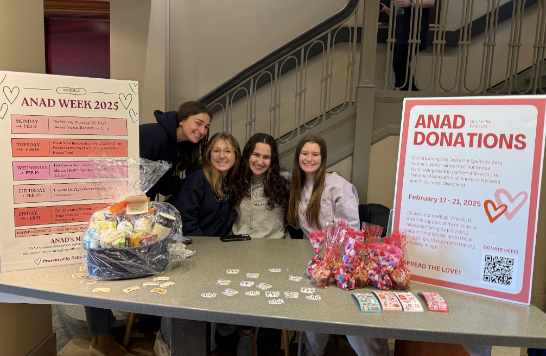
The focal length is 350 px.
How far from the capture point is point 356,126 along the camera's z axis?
3.07 meters

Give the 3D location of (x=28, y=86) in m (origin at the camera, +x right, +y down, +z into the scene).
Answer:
(-0.89, -0.33, 1.29)

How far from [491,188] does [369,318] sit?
0.61 meters

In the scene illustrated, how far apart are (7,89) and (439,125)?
156 cm

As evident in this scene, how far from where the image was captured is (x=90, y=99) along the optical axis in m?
1.39

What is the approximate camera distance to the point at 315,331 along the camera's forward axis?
103cm

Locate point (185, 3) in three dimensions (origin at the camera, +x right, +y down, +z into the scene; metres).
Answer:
(-1.14, -2.26, 4.59)

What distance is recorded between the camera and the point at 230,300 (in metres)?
1.14

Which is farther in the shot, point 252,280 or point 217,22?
point 217,22

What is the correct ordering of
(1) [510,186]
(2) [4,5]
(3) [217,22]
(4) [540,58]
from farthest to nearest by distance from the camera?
(3) [217,22] → (4) [540,58] → (2) [4,5] → (1) [510,186]

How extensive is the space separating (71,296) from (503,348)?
1348 mm

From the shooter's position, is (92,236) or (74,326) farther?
(74,326)

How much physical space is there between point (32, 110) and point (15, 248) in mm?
509

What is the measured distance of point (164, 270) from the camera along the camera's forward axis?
1365 millimetres

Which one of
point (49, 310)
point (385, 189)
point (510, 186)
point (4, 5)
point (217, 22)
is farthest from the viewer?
point (217, 22)

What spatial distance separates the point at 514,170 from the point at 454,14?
4.10 meters

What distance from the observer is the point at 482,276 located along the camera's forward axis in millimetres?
1209

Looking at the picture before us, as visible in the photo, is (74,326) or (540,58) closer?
(74,326)

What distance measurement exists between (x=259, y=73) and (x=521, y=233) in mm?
2876

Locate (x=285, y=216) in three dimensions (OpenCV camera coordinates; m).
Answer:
(0.08, 0.25, 2.28)

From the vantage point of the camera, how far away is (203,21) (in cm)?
464

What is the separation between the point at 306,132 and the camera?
3.14 meters

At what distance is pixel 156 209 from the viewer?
1391 mm
